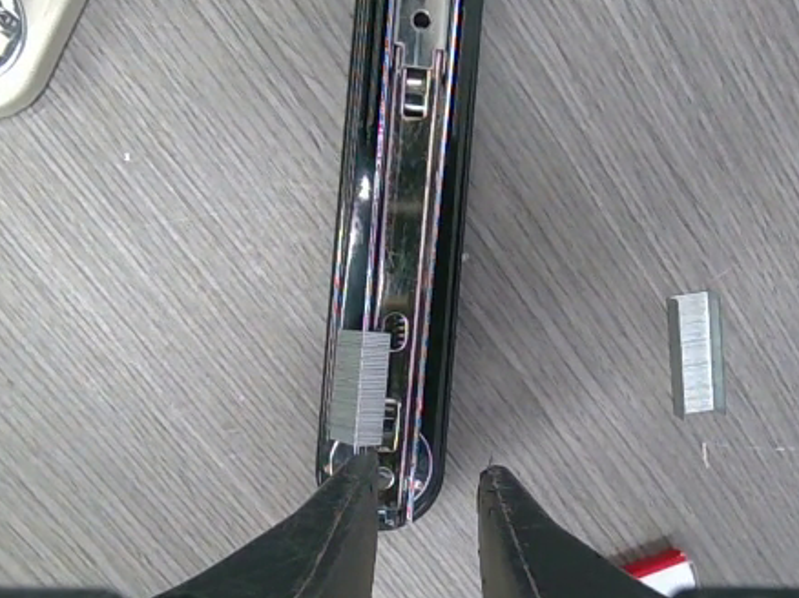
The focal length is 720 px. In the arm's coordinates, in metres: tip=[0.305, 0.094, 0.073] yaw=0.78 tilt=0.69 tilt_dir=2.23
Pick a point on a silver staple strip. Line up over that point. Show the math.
Silver staple strip: pixel (694, 312)
Where the gripper would land: (414, 436)
Offset right in the picture ≈ 0.083 m
Offset up in the picture ≈ 0.029 m
Picture right, in the arm's axes = (cos(yaw), sin(yaw)) = (cos(0.78), sin(0.78)) = (0.711, 0.703)
Picture up, in the arm's axes = (-sin(yaw), cos(yaw)) = (-0.703, 0.711)
Move = offset right × picture right + offset up × picture up = 0.083 × (0.711, 0.703) + 0.029 × (-0.703, 0.711) = (0.039, 0.079) m
Goal = tip + move = (0.305, 0.094) + (0.039, 0.079) = (0.344, 0.173) m
Length of the move = √(0.039² + 0.079²) = 0.088 m
Lined up already (within 0.02 m)? 0.088 ≥ 0.02, so no
